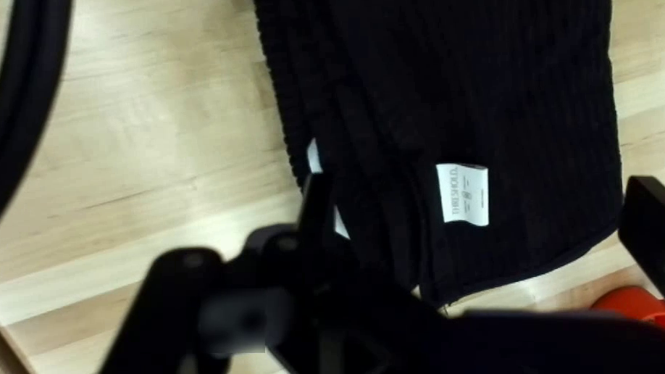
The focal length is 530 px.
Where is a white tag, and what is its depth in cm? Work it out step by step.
Pixel: (461, 177)
Endpoints: (440, 194), (488, 194)
Span in the image = 488 − 440 = 48 px
Real span ≈ 2.7 cm
Depth = focal length × real span ÷ span in the image = 530 × 2.7 ÷ 48 = 29.8 cm
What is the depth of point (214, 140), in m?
0.288
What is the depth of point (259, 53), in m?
0.277
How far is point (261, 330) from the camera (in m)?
0.114
